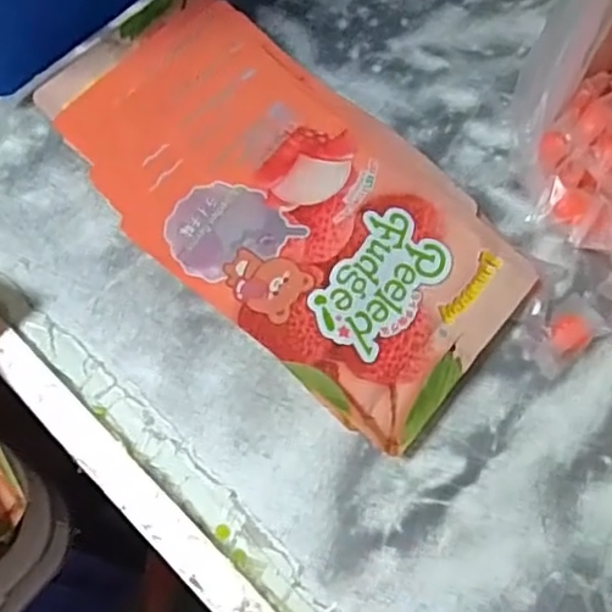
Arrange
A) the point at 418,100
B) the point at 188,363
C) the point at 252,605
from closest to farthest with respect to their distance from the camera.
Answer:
the point at 252,605
the point at 188,363
the point at 418,100

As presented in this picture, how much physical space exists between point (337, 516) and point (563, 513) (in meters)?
0.131

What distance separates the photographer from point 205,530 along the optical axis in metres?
0.406

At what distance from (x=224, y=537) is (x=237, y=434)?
0.197ft

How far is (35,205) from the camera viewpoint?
0.495 metres

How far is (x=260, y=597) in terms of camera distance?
39.0cm

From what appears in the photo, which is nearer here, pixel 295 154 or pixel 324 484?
pixel 324 484

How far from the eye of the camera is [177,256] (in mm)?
435

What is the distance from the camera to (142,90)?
49.3 cm

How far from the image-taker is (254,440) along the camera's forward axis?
429 mm

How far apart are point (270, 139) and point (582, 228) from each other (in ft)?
0.702

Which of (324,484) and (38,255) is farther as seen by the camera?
(38,255)

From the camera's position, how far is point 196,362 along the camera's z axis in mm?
449

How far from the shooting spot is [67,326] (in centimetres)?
45.8

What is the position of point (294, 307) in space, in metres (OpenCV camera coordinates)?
(-0.007, 0.001, 0.424)

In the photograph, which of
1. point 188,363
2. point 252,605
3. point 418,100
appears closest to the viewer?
point 252,605

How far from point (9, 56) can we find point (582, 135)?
1.308 ft

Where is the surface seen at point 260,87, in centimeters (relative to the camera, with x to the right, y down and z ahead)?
(-3.2, -15.1, 48.9)

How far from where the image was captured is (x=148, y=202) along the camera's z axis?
44.8 cm

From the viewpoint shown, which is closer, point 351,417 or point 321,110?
point 351,417

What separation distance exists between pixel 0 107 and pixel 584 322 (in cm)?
44.8

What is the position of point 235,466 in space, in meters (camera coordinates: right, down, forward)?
(-0.042, 0.096, 0.423)

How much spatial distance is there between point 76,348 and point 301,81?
240mm
